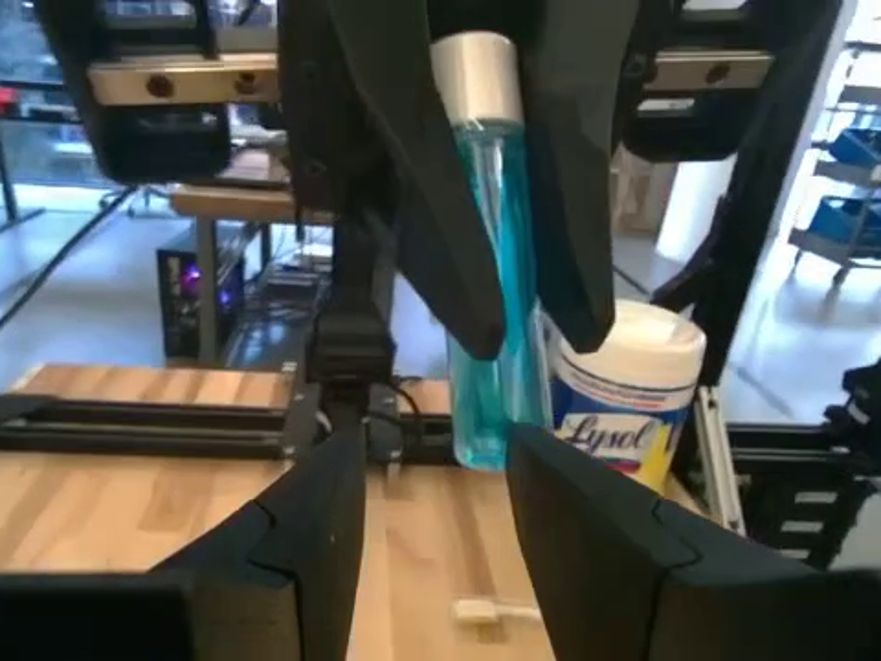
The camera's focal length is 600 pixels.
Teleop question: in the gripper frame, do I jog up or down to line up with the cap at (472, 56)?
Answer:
Up
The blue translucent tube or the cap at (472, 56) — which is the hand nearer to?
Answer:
The blue translucent tube
